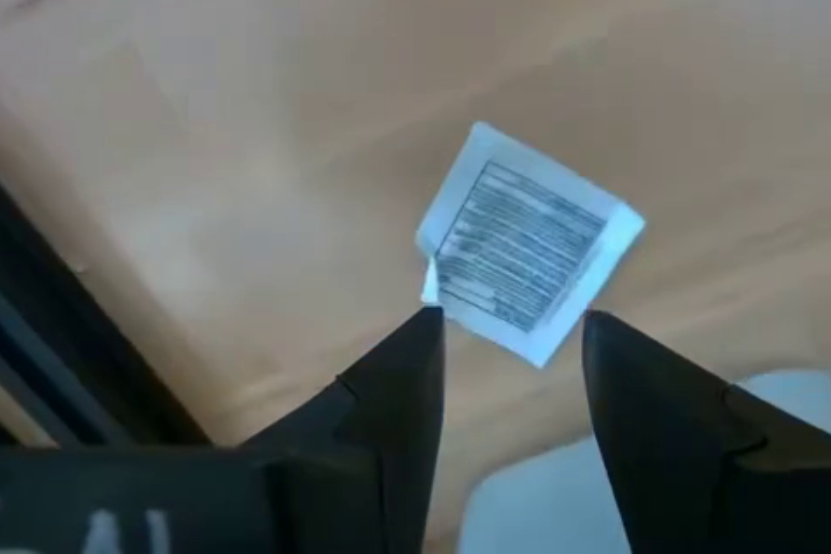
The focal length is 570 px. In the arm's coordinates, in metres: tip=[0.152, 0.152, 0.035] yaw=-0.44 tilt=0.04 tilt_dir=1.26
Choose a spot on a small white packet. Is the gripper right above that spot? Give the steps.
Small white packet: pixel (528, 233)
Going straight down, the gripper lands at: (511, 271)
Error right in the image ≈ 0.004 m
Error up in the image ≈ 0.010 m
Image right, in the arm's axes = (cos(yaw), sin(yaw)) = (cos(-0.44), sin(-0.44)) = (0.905, -0.426)
Image up, in the arm's axes = (-sin(yaw), cos(yaw)) = (0.426, 0.905)
Move = error right · image right + error up · image up = 0.004 · (0.905, -0.426) + 0.010 · (0.426, 0.905) = (0.008, 0.007) m
New position = tip + move = (0.152, 0.152) + (0.008, 0.007) = (0.160, 0.159) m
Distance to move = √(0.008² + 0.007²) = 0.011 m
Lined up (within 0.02 m)? 0.011 < 0.02, so yes
